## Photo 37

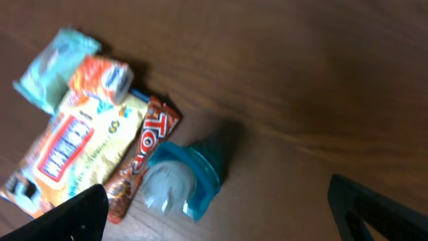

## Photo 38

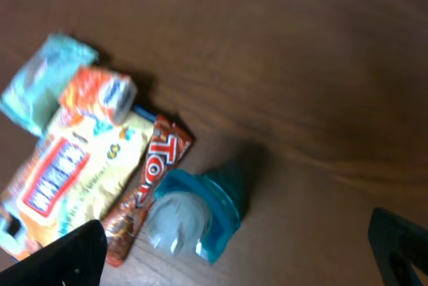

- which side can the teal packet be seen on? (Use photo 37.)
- Left
